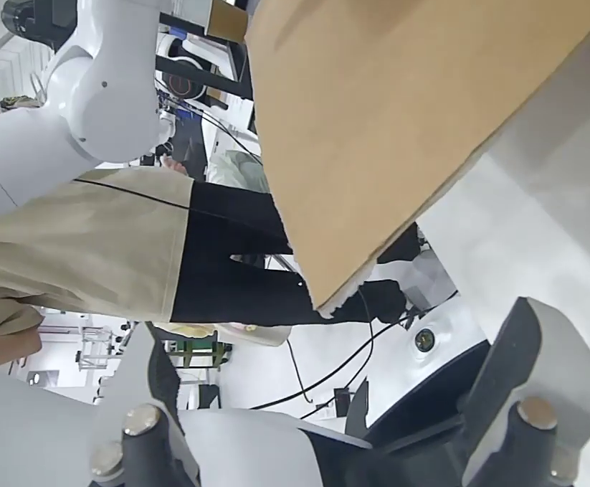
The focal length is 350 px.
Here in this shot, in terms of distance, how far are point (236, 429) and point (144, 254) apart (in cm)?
50.3

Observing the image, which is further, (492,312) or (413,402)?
(413,402)

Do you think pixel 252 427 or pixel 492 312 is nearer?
pixel 492 312

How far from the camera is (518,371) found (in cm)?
7.2

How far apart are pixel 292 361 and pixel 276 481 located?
1655 millimetres

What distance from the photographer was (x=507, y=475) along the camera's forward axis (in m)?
0.055

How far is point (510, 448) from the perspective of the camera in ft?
0.194

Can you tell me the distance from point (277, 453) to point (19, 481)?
0.237 meters

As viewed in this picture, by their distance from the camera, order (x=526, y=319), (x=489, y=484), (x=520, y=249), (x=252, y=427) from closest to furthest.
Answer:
(x=489, y=484) < (x=526, y=319) < (x=520, y=249) < (x=252, y=427)

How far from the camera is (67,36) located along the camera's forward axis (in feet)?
2.091

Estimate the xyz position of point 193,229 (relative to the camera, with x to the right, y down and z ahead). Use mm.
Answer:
(-231, -17, 818)

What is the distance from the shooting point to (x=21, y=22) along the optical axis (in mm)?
1402

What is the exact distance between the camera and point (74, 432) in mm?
306

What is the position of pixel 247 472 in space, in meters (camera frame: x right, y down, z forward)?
(-0.055, 0.251, 0.352)

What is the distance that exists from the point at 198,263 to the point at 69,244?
24.5 centimetres

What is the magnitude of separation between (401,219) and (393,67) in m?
0.059

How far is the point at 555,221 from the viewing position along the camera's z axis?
0.709 feet

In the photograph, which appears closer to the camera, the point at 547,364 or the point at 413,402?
the point at 547,364

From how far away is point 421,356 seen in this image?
66.4cm

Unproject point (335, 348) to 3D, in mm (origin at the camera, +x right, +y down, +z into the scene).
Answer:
(177, 514, 1555)

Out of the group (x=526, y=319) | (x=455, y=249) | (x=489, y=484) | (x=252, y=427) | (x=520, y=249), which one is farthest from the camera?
(x=252, y=427)

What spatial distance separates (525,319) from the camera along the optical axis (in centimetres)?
8.1
